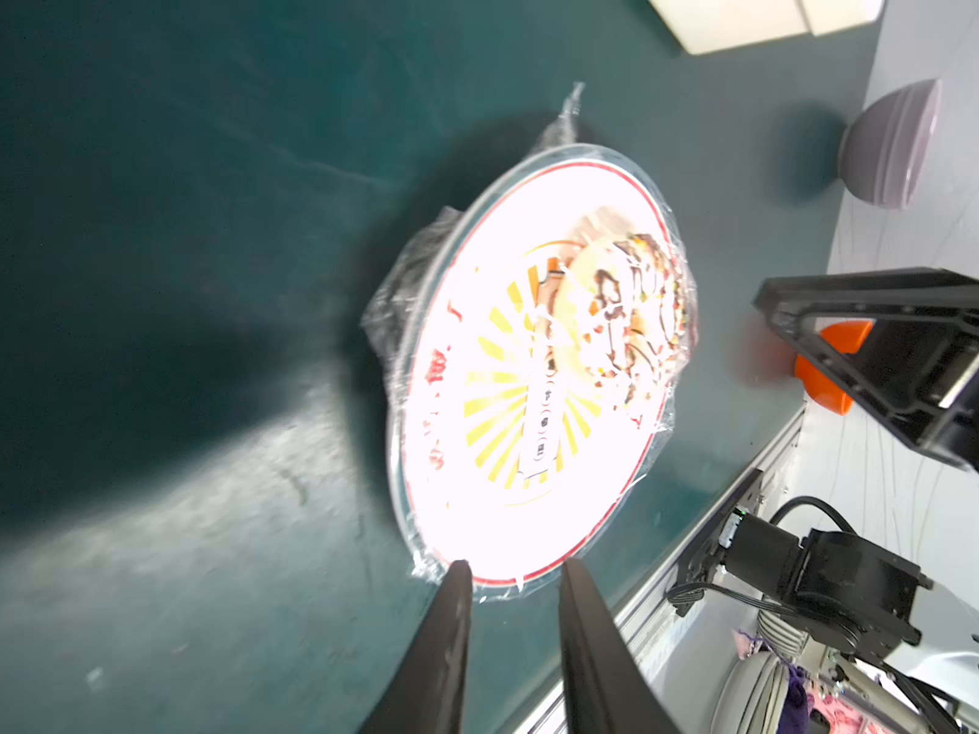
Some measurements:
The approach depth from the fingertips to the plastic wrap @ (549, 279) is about 9 centimetres.
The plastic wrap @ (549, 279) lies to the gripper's right.
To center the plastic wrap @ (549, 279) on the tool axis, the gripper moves 1 centimetre right and 4 centimetres up.
